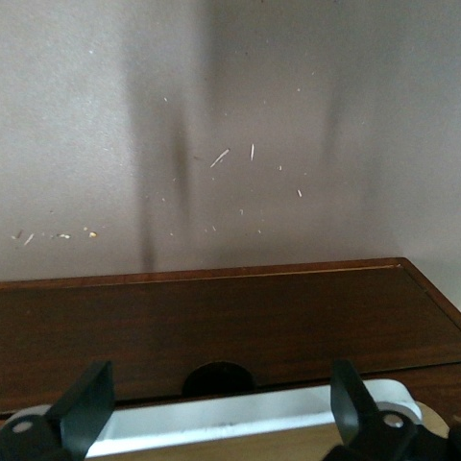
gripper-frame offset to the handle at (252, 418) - Right by 0.01 m, down by 0.01 m and back by 0.02 m
